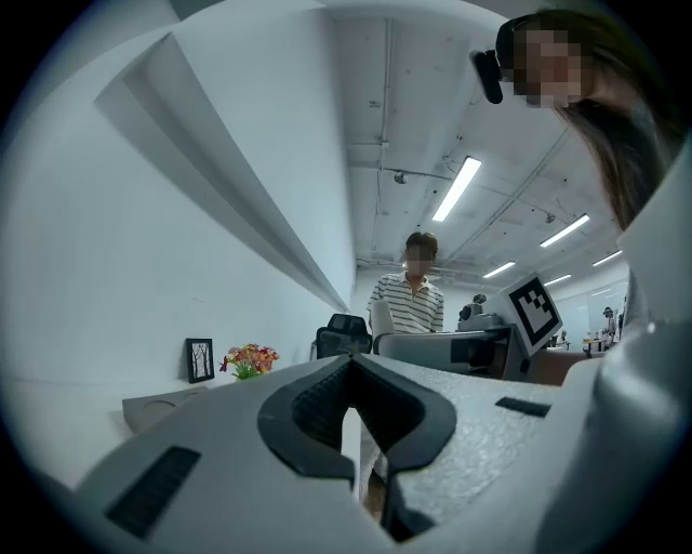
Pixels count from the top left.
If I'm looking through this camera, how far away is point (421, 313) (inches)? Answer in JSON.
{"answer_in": 38.6}
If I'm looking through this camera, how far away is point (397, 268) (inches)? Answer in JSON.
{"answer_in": 202.9}
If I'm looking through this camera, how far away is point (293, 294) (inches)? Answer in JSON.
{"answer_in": 51.7}
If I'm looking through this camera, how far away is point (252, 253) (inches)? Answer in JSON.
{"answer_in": 30.0}
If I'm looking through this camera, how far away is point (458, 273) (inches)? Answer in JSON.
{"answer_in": 175.4}
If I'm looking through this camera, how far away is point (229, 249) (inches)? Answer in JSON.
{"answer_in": 23.8}
